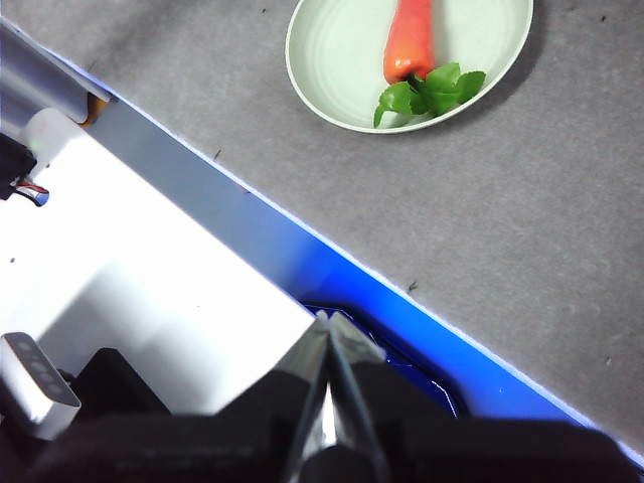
- Which is further into the scene, the plate located at (332, 49) or the carrot located at (411, 41)? Tell me briefly.
- The plate sits farther back.
- Let me check the distance from the carrot located at (411, 41) to the spot at (77, 154). Tell me briefly.
- They're about 34.4 cm apart.
- which is deeper the spot at (77, 154) or the spot at (404, 401)
Tell me briefly.
- I'd go with the spot at (77, 154).
- How much distance separates the camera from the spot at (311, 425)? Tell me briefly.
- Maybe 9.8 cm.
- How far back from the lens is the spot at (50, 191)? Tell me briefly.
- Roughly 45.7 cm from the viewpoint.
- Find the depth of the spot at (438, 412). Tell me briefly.
- Its depth is about 8.0 cm.
- Give me the depth of the spot at (564, 109). Tell me briefly.
- That's 32.7 cm.
